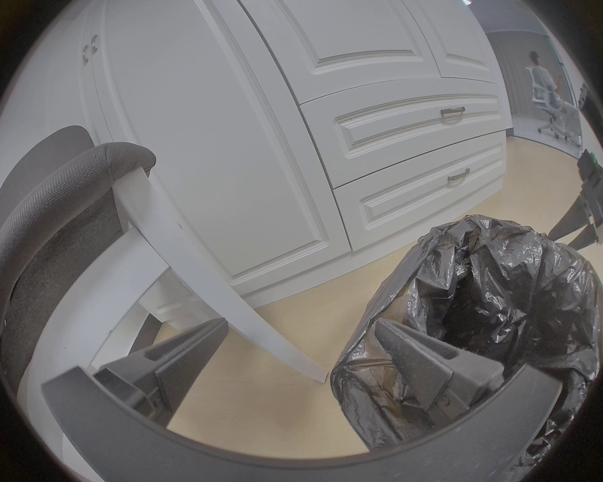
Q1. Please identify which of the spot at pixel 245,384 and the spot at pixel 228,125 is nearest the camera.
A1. The spot at pixel 228,125.

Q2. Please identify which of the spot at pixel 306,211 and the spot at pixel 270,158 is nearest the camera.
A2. The spot at pixel 270,158.

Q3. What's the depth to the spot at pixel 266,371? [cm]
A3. 32.7 centimeters.

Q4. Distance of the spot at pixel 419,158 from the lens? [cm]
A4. 31.6 centimeters.

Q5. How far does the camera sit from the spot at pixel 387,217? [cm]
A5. 39.1 centimeters.

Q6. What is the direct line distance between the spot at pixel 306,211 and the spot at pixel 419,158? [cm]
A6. 31.1 centimeters.

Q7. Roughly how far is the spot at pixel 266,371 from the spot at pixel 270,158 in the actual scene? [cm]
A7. 48.2 centimeters.

